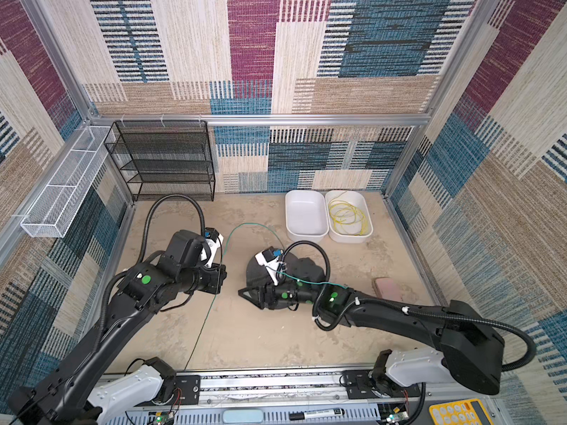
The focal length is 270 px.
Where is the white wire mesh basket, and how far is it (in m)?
(46, 217), 0.703 m
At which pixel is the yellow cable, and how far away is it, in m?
(348, 219), 1.138 m
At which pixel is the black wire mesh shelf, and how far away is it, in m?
(157, 160), 1.127 m
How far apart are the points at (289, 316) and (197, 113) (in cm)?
77.3
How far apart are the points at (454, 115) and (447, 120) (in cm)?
3.2
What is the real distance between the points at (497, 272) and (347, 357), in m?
0.47
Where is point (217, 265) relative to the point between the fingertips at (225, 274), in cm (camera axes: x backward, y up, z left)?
9.3, 4.1, 1.1
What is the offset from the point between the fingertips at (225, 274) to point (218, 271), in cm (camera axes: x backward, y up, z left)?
10.5, 2.7, 0.8
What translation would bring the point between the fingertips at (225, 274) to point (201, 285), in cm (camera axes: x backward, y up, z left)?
11.9, -0.1, 4.3
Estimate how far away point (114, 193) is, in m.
1.15
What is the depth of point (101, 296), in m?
0.98
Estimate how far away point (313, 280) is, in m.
0.59
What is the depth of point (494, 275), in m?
0.74
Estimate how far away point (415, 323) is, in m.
0.48
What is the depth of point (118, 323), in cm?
42.4
